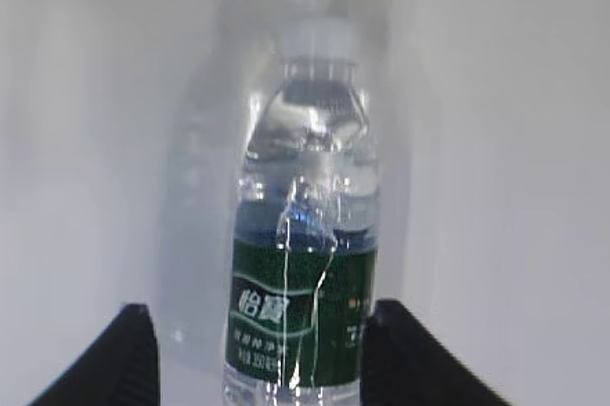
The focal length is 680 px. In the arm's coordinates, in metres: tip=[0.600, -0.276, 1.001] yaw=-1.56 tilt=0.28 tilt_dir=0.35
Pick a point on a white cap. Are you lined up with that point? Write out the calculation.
White cap: pixel (321, 36)
Spot straight below the gripper: (283, 185)
Offset right in the image ≈ 0.015 m
Offset up in the image ≈ 0.058 m
Image right, in the arm's axes = (cos(yaw), sin(yaw)) = (cos(-1.56), sin(-1.56)) = (0.011, -1.000)
Image up, in the arm's axes = (-sin(yaw), cos(yaw)) = (1.000, 0.011)
Move = offset right × image right + offset up × image up = 0.015 × (0.011, -1.000) + 0.058 × (1.000, 0.011) = (0.058, -0.014) m
New position = tip + move = (0.600, -0.276) + (0.058, -0.014) = (0.658, -0.290) m
Length of the move = √(0.058² + (-0.014)²) = 0.060 m
Lined up (within 0.02 m)? 0.060 ≥ 0.02, so no
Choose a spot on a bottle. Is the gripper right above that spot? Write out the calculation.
Bottle: pixel (306, 223)
Spot straight below the gripper: (283, 185)
Offset right in the image ≈ 0.010 m
Offset up in the image ≈ -0.013 m
Image right, in the arm's axes = (cos(yaw), sin(yaw)) = (cos(-1.56), sin(-1.56)) = (0.011, -1.000)
Image up, in the arm's axes = (-sin(yaw), cos(yaw)) = (1.000, 0.011)
Move = offset right × image right + offset up × image up = 0.010 × (0.011, -1.000) + (-0.013) × (1.000, 0.011) = (-0.013, -0.010) m
New position = tip + move = (0.600, -0.276) + (-0.013, -0.010) = (0.587, -0.286) m
Length of the move = √((-0.013)² + (-0.010)²) = 0.016 m
Lined up (within 0.02 m)? 0.016 < 0.02, so yes
